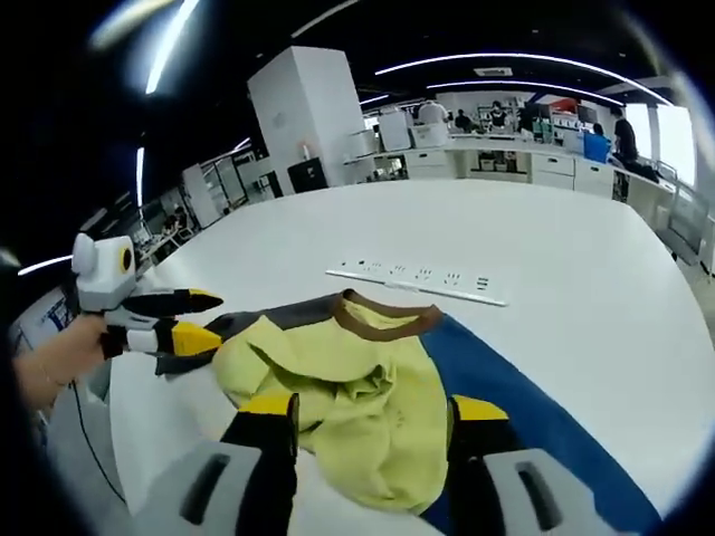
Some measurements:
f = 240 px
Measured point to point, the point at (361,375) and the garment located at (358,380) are 7 millimetres apart.
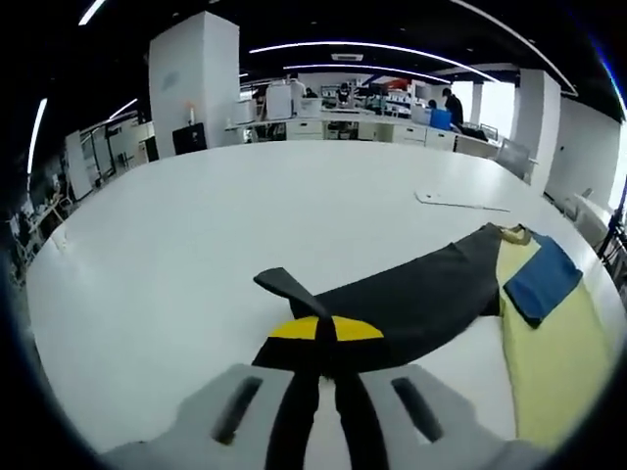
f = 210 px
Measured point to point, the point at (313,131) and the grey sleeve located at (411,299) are 2152 millimetres apart.
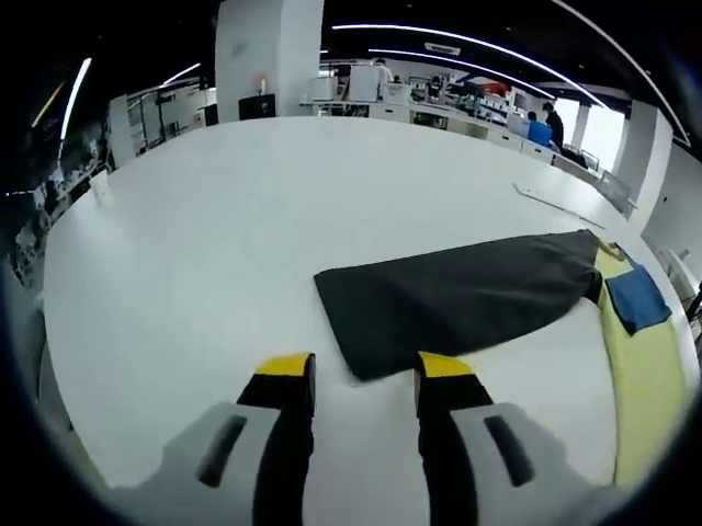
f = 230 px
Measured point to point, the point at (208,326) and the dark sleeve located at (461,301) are 190 millimetres apart.
